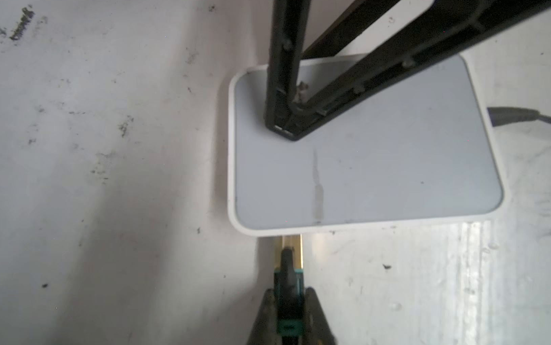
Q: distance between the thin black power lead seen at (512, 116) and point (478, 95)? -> roughly 3.1 cm
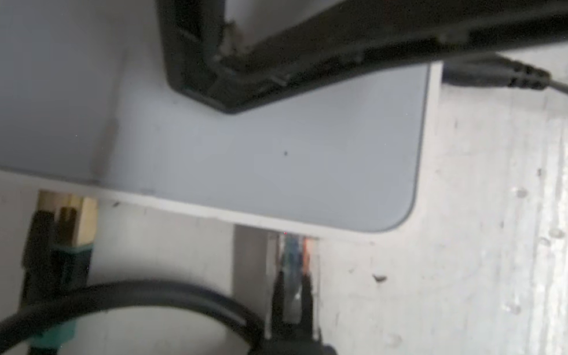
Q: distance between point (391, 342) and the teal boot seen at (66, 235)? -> roughly 8.3 cm
